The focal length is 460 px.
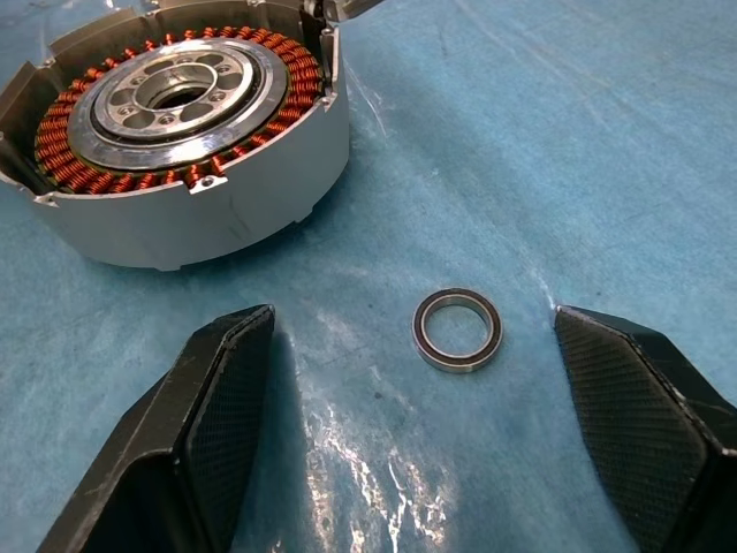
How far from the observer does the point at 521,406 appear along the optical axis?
0.095 m

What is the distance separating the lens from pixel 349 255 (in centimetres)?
12.0

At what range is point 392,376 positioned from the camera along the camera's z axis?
100 mm

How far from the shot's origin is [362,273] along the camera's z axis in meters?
0.116

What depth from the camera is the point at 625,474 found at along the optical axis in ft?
0.239

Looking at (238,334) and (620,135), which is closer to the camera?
(238,334)

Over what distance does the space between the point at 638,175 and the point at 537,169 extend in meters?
0.028

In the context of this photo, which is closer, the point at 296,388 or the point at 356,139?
the point at 296,388

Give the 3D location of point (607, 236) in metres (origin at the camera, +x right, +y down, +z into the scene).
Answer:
(0.063, -0.011, 0.118)

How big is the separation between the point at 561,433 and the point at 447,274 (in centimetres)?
4.4

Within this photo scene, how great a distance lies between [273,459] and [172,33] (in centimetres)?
13.5

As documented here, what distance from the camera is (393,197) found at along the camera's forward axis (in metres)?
0.130

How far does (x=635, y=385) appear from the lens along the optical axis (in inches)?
2.80

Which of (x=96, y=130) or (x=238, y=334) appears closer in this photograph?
(x=238, y=334)

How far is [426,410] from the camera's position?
95 mm

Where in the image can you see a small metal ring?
(457, 327)

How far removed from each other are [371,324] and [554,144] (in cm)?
8.3

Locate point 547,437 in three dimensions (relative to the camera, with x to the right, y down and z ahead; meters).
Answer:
(0.037, 0.031, 0.091)
